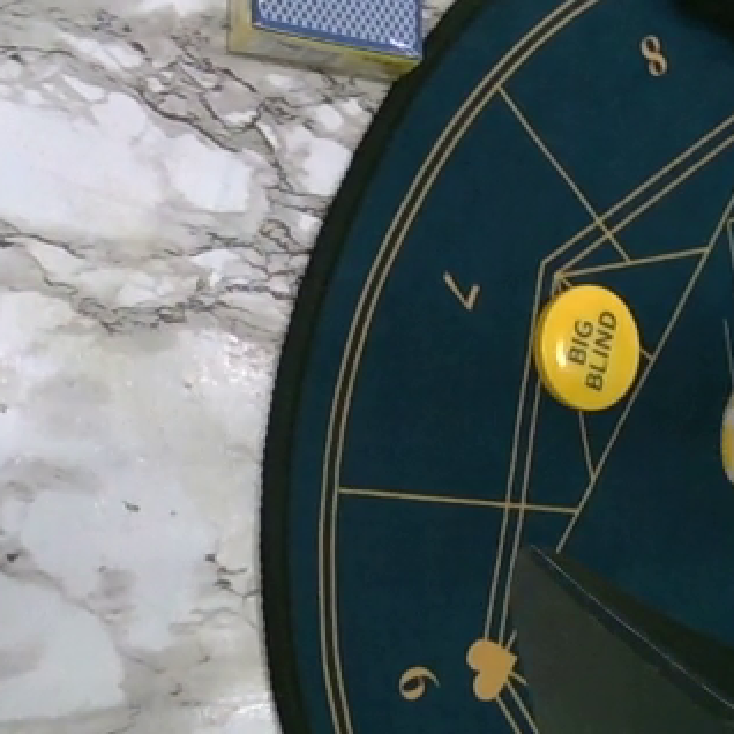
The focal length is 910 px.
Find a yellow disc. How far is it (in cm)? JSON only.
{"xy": [585, 328], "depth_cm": 36.2}
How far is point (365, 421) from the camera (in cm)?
33.0
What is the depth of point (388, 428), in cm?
33.4
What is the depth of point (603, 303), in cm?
36.6
